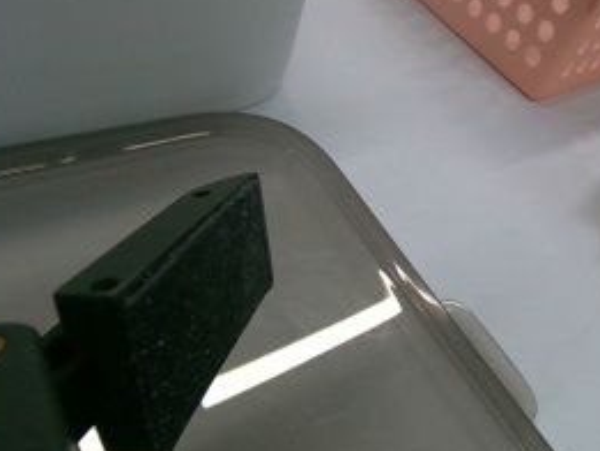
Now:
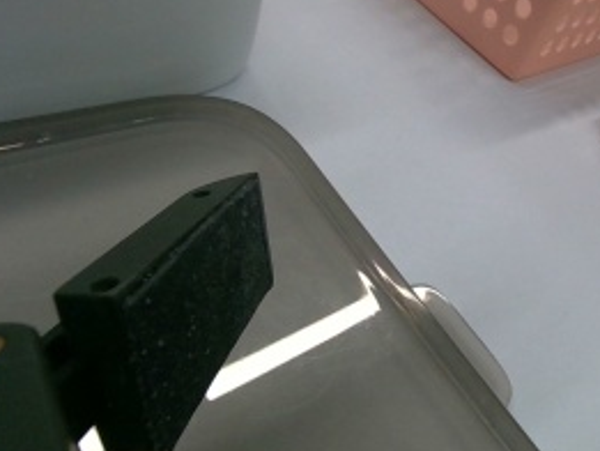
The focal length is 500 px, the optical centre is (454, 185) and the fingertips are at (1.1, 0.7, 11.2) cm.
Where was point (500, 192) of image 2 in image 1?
[520, 208]
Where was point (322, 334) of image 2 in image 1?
[343, 335]
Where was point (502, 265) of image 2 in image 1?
[523, 277]
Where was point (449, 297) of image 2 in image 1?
[472, 310]
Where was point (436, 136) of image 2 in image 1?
[459, 153]
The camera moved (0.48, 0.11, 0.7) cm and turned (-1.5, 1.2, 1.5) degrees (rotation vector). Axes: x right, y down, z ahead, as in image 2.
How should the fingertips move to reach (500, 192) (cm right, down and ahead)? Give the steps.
In image 1: (520, 208)
Lens distortion: small
Without the rotation = (520, 208) rotated by (1.5, -1.2, -1.5) degrees = (510, 193)
Parallax in x = 510 - 500 = 10 px
Pixels from centre = 510 - 454 = 56 px
Depth = (focal length · move right - pixels from centre · move ahead) / parallax = (500 · 0.48 - 56 · 0.7) / 10 = (240 - 39.2) / 10 = 200.8 / 10 = 20.1 cm
Right of the camera = (x - centre x) · depth / focal length = (500 - 454) · 20.1 / 500 = 1.8 cm
Down from the camera = (y - centre y) · depth / focal length = (192 - 185) · 20.1 / 500 = 0.3 cm
Offset = (right, down, depth) - fingertips = (1.8, 0.3, 20.1) - (1.1, 0.7, 11.2) = (0.7, -0.4, 8.9) cm
Would closing now pinch that exact spot? no
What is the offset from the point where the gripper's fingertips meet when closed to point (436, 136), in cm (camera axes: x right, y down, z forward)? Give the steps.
In image 1: (459, 153)
Lens distortion: small
Without the rotation = (459, 153) rotated by (1.5, -1.2, -1.5) degrees = (448, 140)
Parallax in x = 448 - 436 = 12 px
Pixels from centre = 448 - 454 = -6 px
Depth = (focal length · move right - pixels from centre · move ahead) / parallax = (500 · 0.48 - (-6) · 0.7) / 12 = (240 - (-4.2)) / 12 = 244.2 / 12 = 20.3 cm
Right of the camera = (x - centre x) · depth / focal length = (436 - 454) · 20.3 / 500 = -0.7 cm
Down from the camera = (y - centre y) · depth / focal length = (136 - 185) · 20.3 / 500 = -2.0 cm
Offset = (right, down, depth) - fingertips = (-0.7, -2.0, 20.3) - (1.1, 0.7, 11.2) = (-1.8, -2.7, 9.1) cm
Would closing now pinch that exact spot? no
